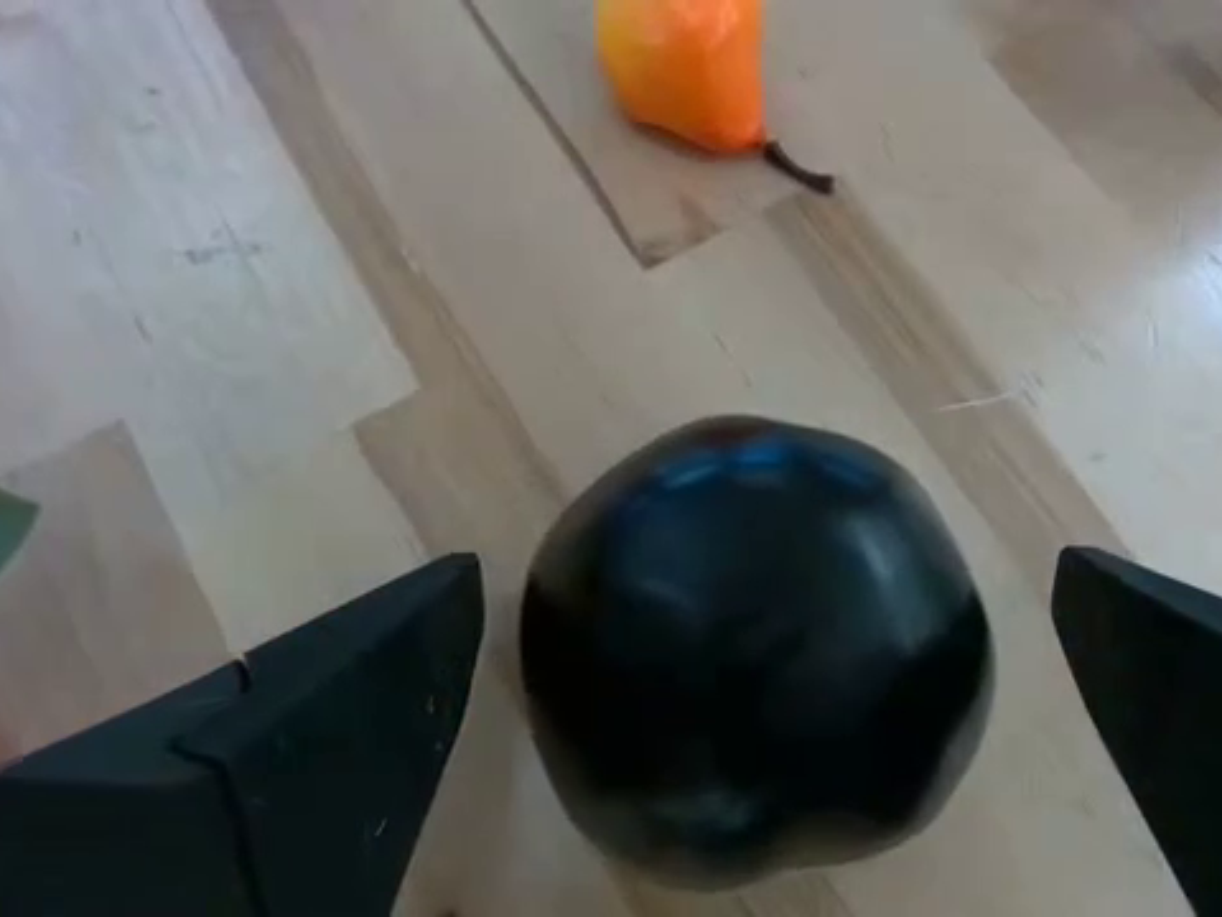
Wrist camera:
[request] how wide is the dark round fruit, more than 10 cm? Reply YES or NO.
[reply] NO
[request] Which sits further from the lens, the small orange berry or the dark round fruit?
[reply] small orange berry
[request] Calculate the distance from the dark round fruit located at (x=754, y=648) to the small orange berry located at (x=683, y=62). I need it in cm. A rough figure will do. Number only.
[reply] 10
